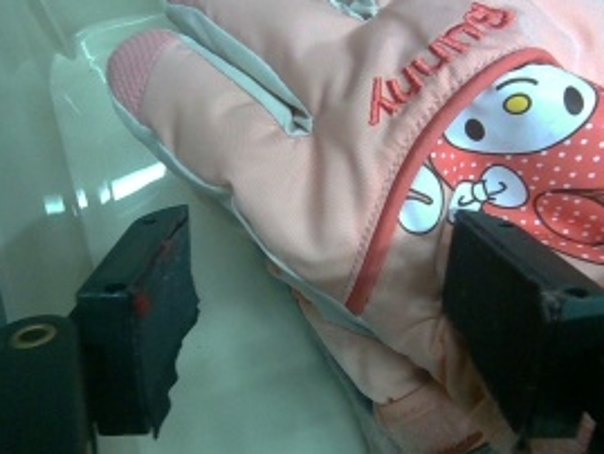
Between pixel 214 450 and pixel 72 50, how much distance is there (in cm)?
16.3

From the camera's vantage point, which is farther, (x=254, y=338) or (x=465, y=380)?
(x=254, y=338)

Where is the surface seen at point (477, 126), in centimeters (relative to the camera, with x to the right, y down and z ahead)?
(3.2, -1.8, 9.1)

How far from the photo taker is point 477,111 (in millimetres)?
93

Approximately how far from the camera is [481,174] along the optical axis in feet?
0.305

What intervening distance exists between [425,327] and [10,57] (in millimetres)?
152

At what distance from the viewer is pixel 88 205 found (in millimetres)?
180

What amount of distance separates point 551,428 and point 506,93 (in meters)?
0.059

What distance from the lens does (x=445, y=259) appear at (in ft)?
0.317

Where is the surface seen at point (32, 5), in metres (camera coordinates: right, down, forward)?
(-0.094, -0.077, 0.165)

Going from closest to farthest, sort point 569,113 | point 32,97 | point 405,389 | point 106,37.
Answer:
point 569,113, point 405,389, point 32,97, point 106,37

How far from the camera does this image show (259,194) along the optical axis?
0.108 m

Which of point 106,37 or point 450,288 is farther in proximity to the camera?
point 106,37

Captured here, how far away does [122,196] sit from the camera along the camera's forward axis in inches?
7.22

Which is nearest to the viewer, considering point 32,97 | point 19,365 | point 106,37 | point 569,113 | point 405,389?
point 19,365

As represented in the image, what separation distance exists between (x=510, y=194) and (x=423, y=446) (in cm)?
6.6

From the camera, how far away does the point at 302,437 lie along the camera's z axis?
0.177m

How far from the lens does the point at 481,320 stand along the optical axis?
0.284ft

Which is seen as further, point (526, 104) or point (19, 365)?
point (526, 104)

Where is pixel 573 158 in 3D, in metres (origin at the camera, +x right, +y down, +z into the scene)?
(0.050, -0.013, 0.092)

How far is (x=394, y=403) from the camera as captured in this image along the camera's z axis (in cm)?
12.5

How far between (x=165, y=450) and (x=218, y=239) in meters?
0.077
